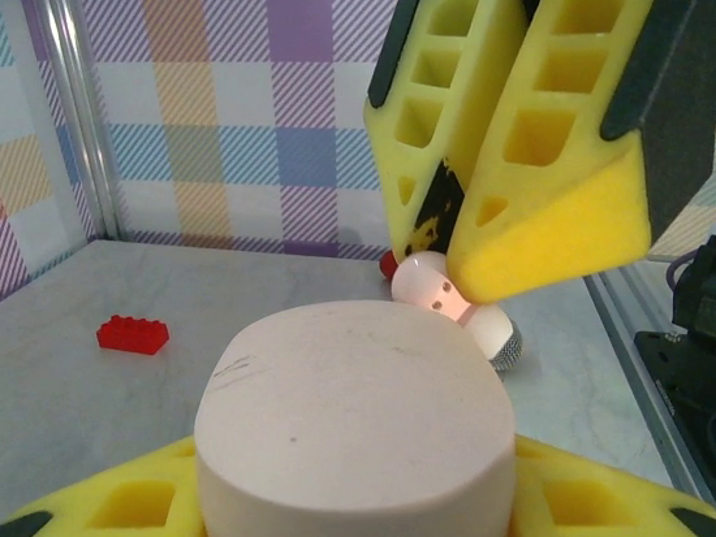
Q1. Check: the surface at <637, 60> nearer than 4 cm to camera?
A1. No

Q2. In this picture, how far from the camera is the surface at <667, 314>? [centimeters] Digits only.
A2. 58

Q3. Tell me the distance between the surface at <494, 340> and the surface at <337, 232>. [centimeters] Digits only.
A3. 69

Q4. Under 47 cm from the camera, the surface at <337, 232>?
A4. No

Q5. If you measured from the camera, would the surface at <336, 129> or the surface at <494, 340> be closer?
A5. surface at <494, 340>

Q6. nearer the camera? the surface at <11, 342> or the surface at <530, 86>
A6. surface at <530, 86>

